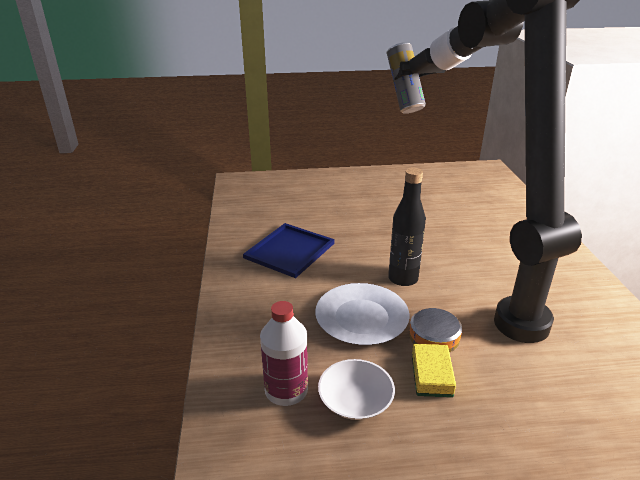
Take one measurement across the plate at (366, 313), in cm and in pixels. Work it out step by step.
Real span ≈ 16.3 cm
Edge pixels: (316, 309), (408, 318)
Apparent span = √((408 − 316)² + (318 − 309)²) = 92 px
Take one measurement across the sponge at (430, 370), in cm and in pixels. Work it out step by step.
Real span ≈ 5.9 cm
Edge pixels: (413, 370), (452, 370)
Apparent span = 452 − 413 = 39 px
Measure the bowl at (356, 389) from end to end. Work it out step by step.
Real span ≈ 11.2 cm
Edge pixels: (318, 389), (394, 389)
Apparent span = 394 − 318 = 76 px
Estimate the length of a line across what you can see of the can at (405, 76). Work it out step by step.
Real span ≈ 5.2 cm
Edge pixels: (393, 80), (418, 74)
Apparent span = √((418 − 393)² + (80 − 74)²) = 26 px
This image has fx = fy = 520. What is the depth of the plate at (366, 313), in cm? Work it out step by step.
Depth = focal length × real span ÷ apparent span = 520 × 16.3 ÷ 92 = 92.1 cm
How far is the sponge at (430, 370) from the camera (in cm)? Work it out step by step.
Depth = focal length × real span ÷ apparent span = 520 × 5.9 ÷ 39 = 78.7 cm
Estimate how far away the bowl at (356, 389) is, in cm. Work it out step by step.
Depth = focal length × real span ÷ apparent span = 520 × 11.2 ÷ 76 = 76.6 cm
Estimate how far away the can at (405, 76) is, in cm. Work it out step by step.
Depth = focal length × real span ÷ apparent span = 520 × 5.2 ÷ 26 = 104.0 cm
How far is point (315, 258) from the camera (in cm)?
109.3
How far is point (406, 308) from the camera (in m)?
0.943
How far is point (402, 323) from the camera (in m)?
0.911
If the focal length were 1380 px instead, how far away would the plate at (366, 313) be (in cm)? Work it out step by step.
Depth = focal length × real span ÷ apparent span = 1380 × 16.3 ÷ 92 = 244.5 cm
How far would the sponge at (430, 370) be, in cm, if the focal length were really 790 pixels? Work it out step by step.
Depth = focal length × real span ÷ apparent span = 790 × 5.9 ÷ 39 = 119.5 cm
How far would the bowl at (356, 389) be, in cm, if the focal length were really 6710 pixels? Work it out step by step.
Depth = focal length × real span ÷ apparent span = 6710 × 11.2 ÷ 76 = 988.8 cm
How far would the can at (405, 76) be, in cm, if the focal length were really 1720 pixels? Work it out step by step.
Depth = focal length × real span ÷ apparent span = 1720 × 5.2 ÷ 26 = 344.0 cm
